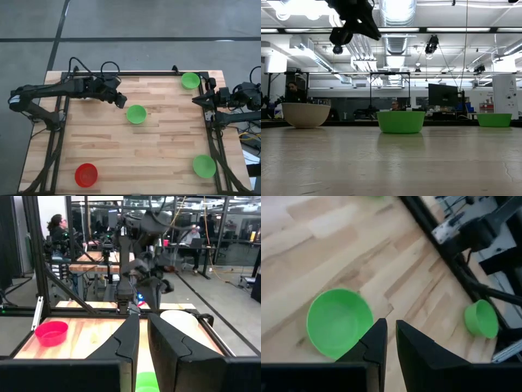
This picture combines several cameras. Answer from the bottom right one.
Q1. please estimate depth for the green bowl at (x=338, y=322)
Use centimeters. Use a full sentence.
A1. Relative to the camera, the green bowl at (x=338, y=322) sits at a depth of 34.2 cm.

Q2. Estimate how far from the lens point (x=362, y=323) is. Use centimeters. Use a full sentence.
A2. The distance between the camera and point (x=362, y=323) comes out to 36.6 cm.

Q3. In this picture, how far from the camera is point (x=464, y=327) in centimeters? Use a full sentence.
A3. The range from the camera to point (x=464, y=327) is 60.3 cm.

Q4. If I'm looking through this camera, how far away is point (x=417, y=215) in centimeters? Use a full sentence.
A4. In this image, the depth of point (x=417, y=215) is roughly 60.4 cm.

Q5. Of the two, point (x=482, y=294) and point (x=399, y=380), which one is farther back? Use a full sentence.
A5. Out of point (x=482, y=294) and point (x=399, y=380), the one further from the camera is point (x=482, y=294).

Q6. Distance of point (x=298, y=336) from the lens in centimeters? Use a full sentence.
A6. The range from the camera to point (x=298, y=336) is 29.1 cm.

Q7. From where this photo was taken, how far away is point (x=271, y=222) in centimeters? Use a full sentence.
A7. Point (x=271, y=222) sits 31.7 cm from the camera.

